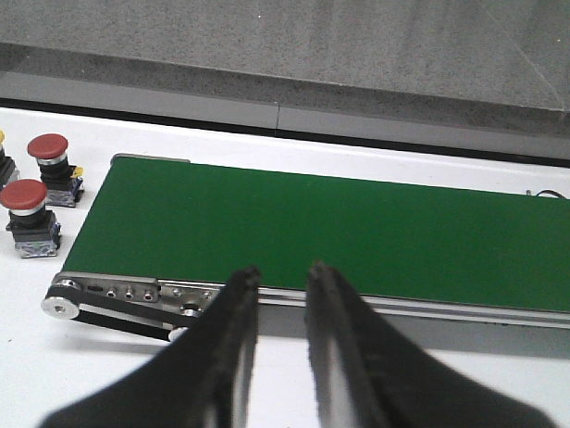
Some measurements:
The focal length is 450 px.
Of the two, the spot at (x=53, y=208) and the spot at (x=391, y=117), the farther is the spot at (x=391, y=117).
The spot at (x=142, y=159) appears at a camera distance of 46.6 cm.
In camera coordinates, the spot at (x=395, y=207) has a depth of 45.8 cm.
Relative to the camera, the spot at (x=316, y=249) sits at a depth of 40.7 cm.
